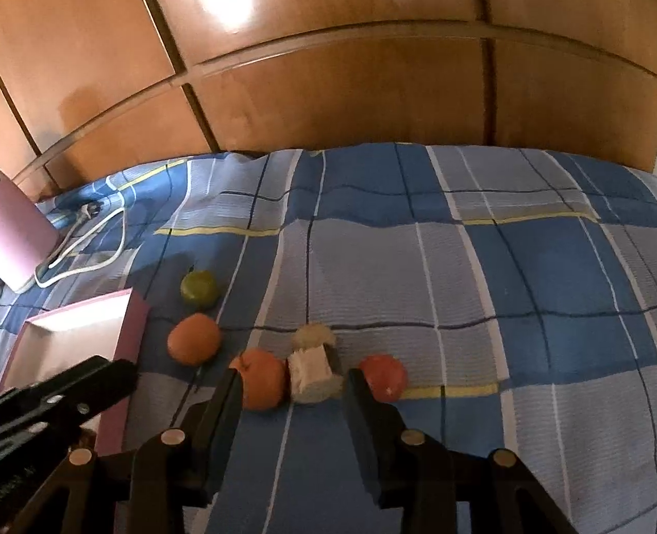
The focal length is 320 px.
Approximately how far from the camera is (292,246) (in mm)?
271

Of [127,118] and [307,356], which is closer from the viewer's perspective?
[307,356]

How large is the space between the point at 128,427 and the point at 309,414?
0.453 ft

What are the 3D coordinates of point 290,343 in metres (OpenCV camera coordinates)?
(-0.026, 0.053, 0.216)

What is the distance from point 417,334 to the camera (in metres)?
0.201

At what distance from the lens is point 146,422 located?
0.177 meters

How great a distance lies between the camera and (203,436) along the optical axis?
0.070 metres

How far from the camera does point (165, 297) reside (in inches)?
10.45

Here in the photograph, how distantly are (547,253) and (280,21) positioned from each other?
1.211 ft

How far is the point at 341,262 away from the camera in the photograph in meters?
0.250

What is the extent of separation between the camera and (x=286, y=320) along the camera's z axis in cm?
23.1

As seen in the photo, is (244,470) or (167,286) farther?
(167,286)

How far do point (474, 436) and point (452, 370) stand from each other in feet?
0.148

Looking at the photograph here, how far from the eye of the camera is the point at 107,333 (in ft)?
0.802

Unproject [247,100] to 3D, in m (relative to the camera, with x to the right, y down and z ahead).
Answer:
(-0.101, -0.224, 0.370)

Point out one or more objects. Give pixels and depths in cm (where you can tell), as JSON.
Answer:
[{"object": "bed", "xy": [505, 293], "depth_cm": 20.5}, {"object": "white cord", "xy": [93, 252]}]

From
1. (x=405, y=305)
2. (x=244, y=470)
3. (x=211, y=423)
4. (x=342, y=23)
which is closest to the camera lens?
(x=211, y=423)
